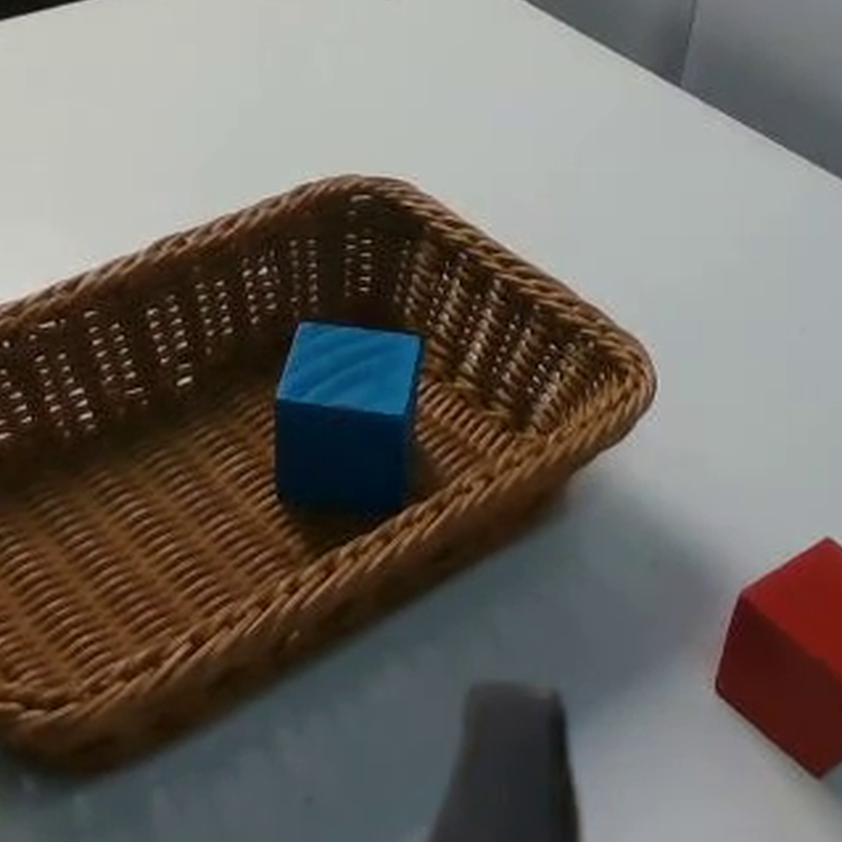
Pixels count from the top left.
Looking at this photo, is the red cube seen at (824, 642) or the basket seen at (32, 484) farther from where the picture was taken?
basket
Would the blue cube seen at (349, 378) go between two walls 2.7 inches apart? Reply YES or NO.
YES
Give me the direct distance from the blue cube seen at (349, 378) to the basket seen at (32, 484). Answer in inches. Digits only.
5.3
